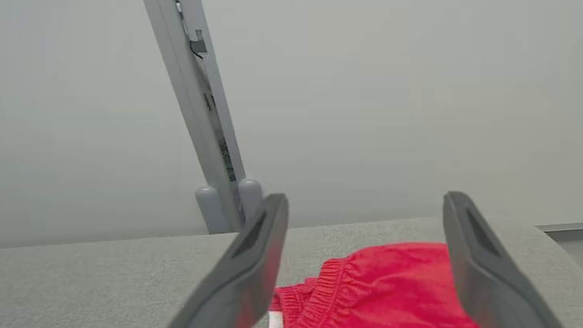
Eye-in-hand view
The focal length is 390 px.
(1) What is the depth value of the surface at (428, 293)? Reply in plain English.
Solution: The camera is separated from the surface at (428, 293) by 0.275 metres.
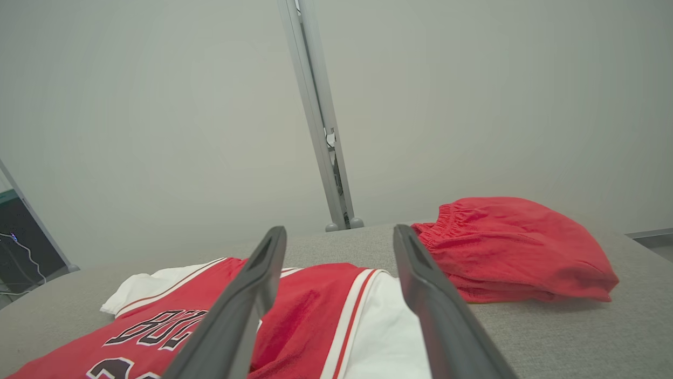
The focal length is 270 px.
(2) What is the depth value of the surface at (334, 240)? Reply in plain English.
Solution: The camera is separated from the surface at (334, 240) by 0.439 metres.
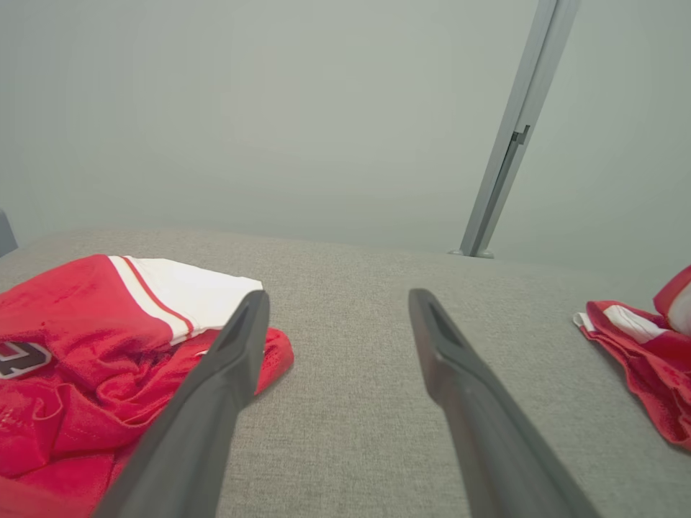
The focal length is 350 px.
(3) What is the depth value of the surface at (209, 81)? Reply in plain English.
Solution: The camera is separated from the surface at (209, 81) by 0.586 metres.
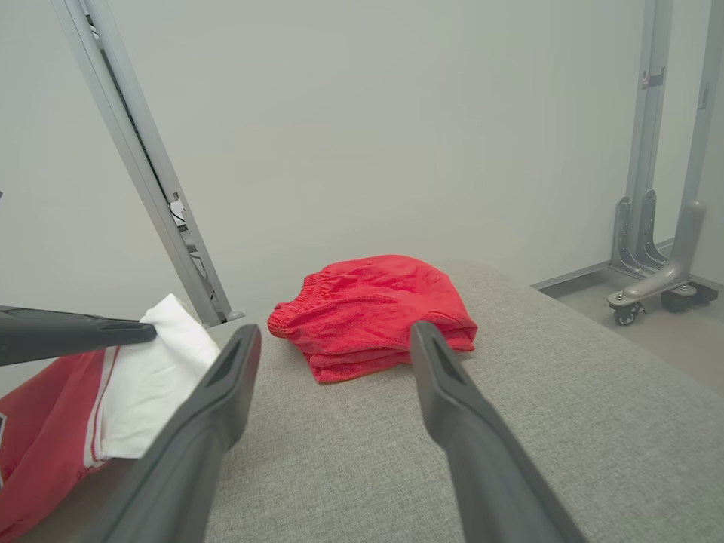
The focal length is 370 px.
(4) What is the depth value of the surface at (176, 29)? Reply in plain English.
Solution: The camera is separated from the surface at (176, 29) by 0.566 metres.
